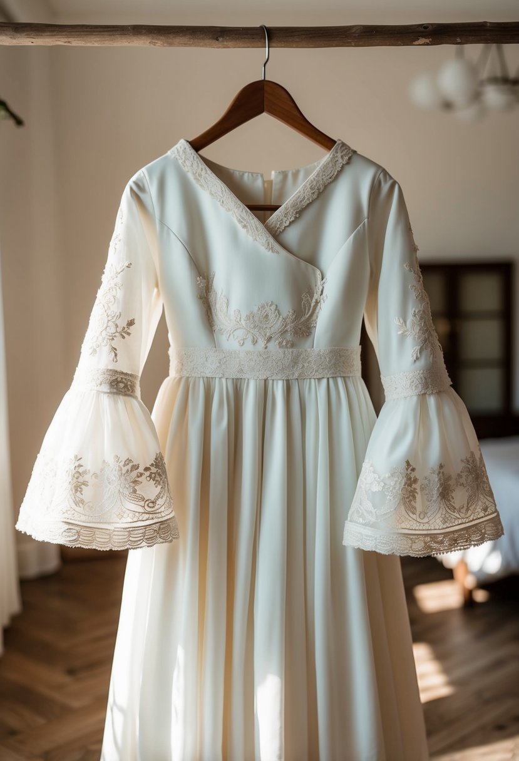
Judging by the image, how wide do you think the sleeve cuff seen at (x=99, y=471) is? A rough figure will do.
Roughly 0.3 metres.
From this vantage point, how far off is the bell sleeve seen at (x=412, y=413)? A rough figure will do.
Approximately 1.6 metres.
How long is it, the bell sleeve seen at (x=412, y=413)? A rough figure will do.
That's around 0.6 metres.
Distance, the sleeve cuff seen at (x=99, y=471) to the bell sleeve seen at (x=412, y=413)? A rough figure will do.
Roughly 0.5 metres in a straight line.
